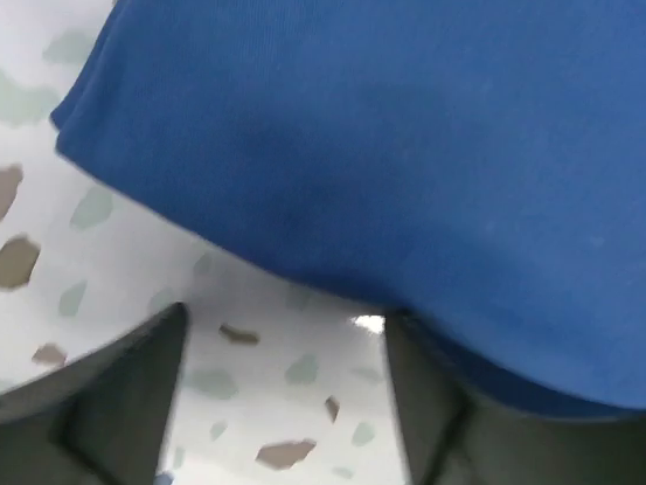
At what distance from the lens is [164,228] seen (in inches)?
5.57

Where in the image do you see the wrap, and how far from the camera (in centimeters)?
(396, 103), 12.7 centimeters

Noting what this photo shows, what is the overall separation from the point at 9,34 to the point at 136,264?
73mm

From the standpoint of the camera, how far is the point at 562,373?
0.155 m

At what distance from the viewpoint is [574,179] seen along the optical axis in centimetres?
13.7

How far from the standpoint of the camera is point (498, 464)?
0.065 metres

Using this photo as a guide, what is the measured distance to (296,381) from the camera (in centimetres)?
16.3

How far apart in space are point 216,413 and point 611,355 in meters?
0.138

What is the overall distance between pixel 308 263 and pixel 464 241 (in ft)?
0.158

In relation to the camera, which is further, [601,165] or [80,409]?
[601,165]

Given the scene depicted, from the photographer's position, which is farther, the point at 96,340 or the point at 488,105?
the point at 96,340

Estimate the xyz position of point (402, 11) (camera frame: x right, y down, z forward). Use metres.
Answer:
(0.021, -0.061, 0.119)

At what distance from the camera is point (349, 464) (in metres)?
0.178

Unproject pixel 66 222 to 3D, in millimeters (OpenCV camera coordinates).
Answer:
(-80, -6, 138)

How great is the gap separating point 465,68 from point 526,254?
0.194 ft

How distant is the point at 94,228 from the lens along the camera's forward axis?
0.458 ft

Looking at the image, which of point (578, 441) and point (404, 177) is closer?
point (578, 441)

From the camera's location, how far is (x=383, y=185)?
13.4 cm
